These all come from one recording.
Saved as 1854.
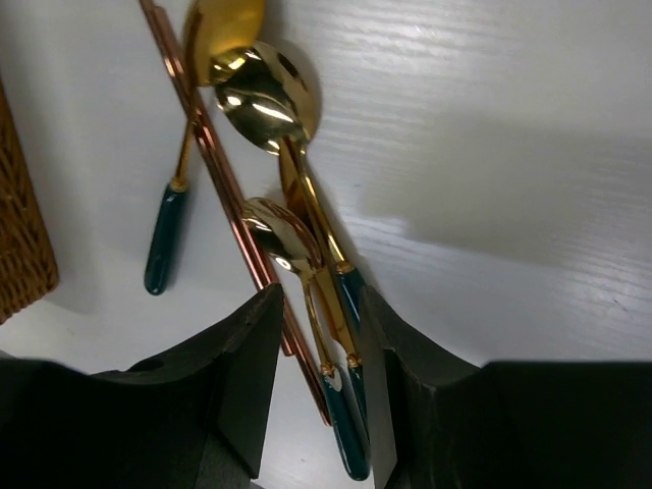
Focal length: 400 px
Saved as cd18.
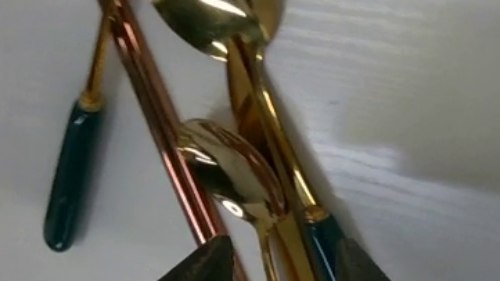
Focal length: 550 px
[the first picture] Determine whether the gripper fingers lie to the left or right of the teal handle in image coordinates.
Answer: right
